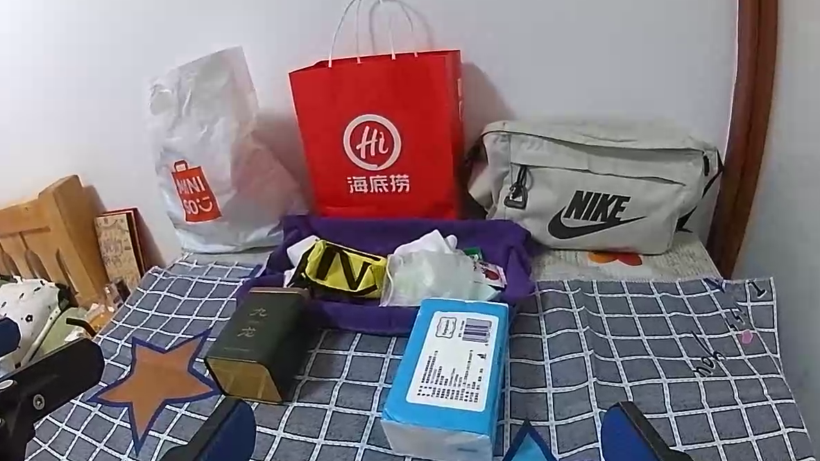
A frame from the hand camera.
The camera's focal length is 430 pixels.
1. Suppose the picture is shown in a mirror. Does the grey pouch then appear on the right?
no
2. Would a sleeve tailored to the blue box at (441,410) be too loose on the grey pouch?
no
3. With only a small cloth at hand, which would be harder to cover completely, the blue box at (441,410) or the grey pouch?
the grey pouch
